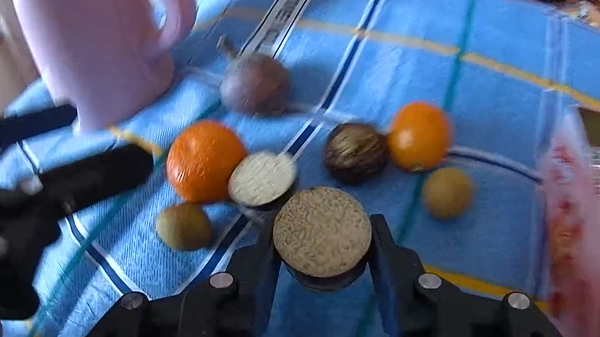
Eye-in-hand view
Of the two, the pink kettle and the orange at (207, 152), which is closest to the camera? The orange
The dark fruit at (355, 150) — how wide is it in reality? 3.4 centimeters
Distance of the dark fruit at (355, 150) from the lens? 15.6 centimeters
